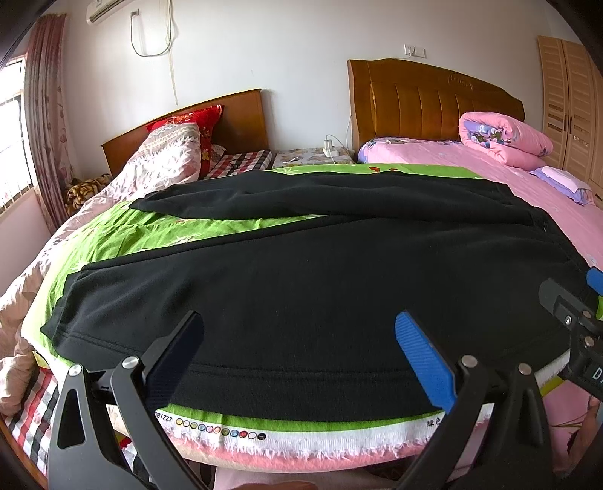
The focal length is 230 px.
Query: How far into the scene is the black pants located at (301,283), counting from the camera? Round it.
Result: about 21cm
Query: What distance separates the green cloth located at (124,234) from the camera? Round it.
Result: about 32cm
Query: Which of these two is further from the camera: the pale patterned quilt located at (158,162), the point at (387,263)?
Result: the pale patterned quilt located at (158,162)
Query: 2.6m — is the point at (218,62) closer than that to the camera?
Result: yes
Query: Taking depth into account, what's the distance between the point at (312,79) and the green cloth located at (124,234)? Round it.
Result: about 152cm
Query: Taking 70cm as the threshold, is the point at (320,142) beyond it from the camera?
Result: yes
